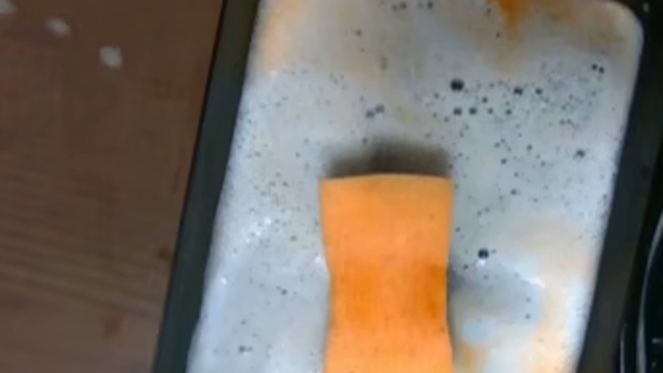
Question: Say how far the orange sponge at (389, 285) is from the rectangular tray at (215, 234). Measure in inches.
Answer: 3 in

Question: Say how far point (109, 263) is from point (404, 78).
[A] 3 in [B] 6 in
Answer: B

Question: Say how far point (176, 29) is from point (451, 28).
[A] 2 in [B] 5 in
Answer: B

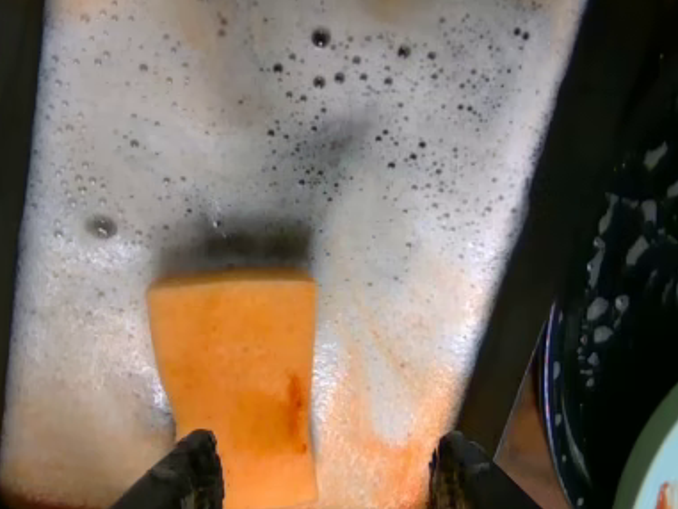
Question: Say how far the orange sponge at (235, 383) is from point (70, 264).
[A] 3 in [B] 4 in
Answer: A

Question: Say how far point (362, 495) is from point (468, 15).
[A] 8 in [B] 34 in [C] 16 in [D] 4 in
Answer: A

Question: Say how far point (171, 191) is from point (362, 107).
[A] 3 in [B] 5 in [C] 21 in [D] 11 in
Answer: A

